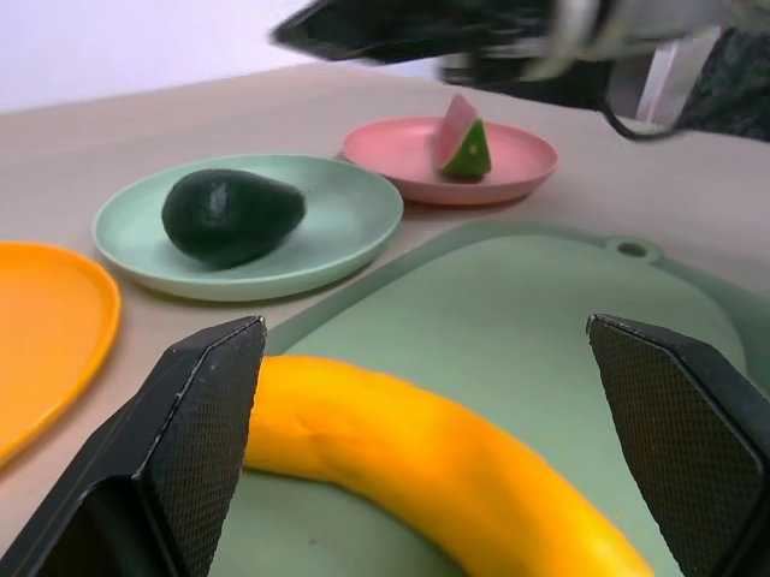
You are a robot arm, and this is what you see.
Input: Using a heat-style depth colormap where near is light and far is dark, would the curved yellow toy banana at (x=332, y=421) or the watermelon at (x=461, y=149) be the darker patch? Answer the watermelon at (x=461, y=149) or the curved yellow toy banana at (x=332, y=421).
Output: the watermelon
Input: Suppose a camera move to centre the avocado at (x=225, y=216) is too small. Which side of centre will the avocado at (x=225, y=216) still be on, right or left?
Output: left
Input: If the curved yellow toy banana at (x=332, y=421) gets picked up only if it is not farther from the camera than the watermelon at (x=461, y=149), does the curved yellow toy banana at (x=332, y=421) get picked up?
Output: yes
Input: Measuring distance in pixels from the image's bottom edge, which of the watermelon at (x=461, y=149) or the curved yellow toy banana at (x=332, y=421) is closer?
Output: the curved yellow toy banana
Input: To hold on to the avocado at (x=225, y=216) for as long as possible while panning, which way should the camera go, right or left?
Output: left
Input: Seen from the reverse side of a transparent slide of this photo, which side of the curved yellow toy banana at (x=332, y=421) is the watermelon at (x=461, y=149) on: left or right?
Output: left
